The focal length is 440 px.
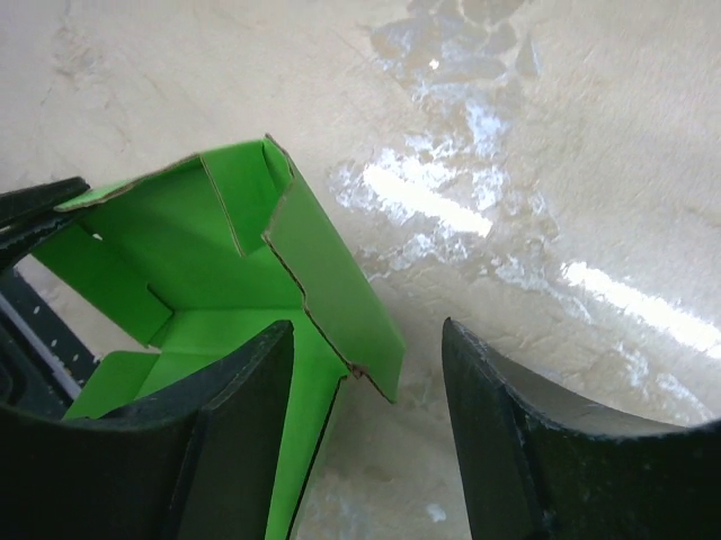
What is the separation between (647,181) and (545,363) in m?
0.086

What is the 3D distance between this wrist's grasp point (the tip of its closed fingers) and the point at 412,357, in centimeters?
6.9

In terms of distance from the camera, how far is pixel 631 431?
41 mm

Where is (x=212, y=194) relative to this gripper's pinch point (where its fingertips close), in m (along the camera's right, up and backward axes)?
(-0.052, 0.046, -0.001)

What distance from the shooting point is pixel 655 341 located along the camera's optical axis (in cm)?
17.2

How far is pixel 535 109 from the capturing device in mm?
205

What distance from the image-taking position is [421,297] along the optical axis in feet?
0.702

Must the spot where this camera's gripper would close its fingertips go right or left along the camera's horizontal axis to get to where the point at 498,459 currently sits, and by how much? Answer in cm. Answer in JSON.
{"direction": "right", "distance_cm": 2.5}

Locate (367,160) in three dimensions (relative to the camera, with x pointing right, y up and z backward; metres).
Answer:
(-0.001, 0.063, -0.238)

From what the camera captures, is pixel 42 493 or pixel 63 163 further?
pixel 63 163

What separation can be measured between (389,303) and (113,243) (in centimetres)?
13.1

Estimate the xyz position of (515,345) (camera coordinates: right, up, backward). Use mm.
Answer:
(64, -30, -193)

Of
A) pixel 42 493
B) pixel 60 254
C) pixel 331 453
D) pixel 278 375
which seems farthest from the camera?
pixel 331 453

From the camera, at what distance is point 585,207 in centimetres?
19.0

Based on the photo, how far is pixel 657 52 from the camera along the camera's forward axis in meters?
0.187

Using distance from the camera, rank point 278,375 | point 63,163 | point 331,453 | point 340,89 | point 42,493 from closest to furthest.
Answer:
point 42,493 → point 278,375 → point 331,453 → point 340,89 → point 63,163

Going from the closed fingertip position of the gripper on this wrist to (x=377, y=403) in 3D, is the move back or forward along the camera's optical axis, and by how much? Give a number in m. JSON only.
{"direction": "forward", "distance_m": 0.066}

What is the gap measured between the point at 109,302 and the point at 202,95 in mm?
166

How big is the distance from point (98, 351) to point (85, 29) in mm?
276

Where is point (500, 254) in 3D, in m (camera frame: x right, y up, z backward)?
(0.060, 0.010, -0.202)

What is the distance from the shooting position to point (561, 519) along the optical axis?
6.1cm

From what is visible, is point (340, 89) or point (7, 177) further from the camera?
point (7, 177)

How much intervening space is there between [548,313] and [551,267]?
0.066 ft

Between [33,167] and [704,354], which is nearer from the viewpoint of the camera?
[704,354]

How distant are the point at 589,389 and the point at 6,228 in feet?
0.722

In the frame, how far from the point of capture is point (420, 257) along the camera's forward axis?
21.7cm

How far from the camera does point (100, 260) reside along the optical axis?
0.200 m
